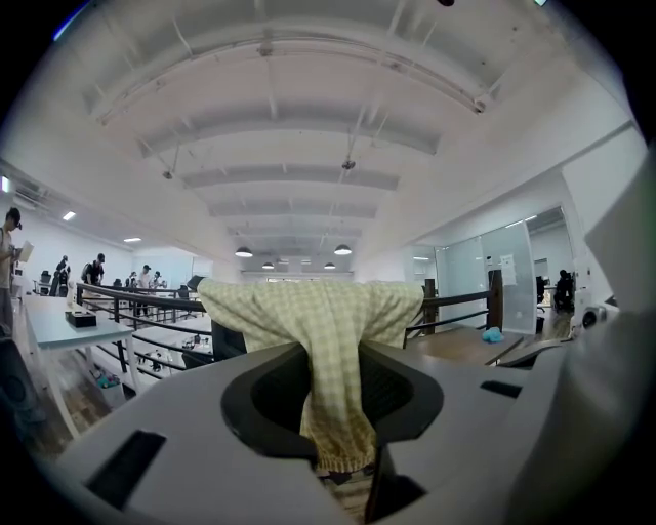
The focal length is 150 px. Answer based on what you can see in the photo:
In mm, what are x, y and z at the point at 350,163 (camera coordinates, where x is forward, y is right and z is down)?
(2051, 322, -1475)

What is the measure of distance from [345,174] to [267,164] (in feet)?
5.701

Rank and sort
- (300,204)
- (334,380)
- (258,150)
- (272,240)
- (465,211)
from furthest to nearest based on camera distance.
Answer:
(272,240) > (300,204) > (258,150) > (465,211) > (334,380)

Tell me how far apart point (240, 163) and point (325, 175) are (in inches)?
74.25

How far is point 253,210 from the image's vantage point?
13.846 ft

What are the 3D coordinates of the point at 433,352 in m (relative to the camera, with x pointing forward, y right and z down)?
(0.777, 0.649, 0.551)

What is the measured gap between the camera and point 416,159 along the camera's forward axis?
8.573 feet

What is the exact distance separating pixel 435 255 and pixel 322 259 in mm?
4141

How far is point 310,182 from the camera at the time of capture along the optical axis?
133.68 inches

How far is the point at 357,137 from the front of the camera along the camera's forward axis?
2.237 m

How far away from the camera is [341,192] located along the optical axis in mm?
3773

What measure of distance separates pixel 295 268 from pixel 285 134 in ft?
15.791

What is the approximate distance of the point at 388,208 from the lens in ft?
13.450

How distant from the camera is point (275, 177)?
3180mm

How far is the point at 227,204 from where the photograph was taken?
3843 mm

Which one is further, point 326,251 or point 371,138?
point 326,251

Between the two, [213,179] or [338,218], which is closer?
[213,179]
